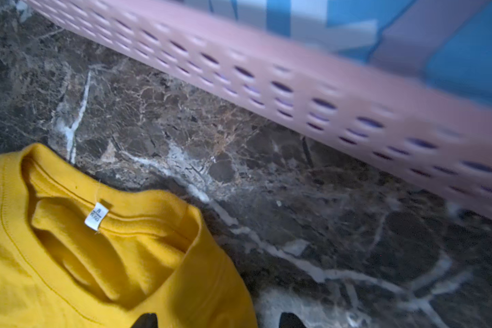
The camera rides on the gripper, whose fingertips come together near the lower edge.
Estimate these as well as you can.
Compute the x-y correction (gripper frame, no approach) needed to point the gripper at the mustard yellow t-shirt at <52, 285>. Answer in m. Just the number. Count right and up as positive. [-0.111, -0.036]
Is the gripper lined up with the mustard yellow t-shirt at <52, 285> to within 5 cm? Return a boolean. False
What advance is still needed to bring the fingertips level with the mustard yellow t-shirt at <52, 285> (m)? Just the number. 0.049
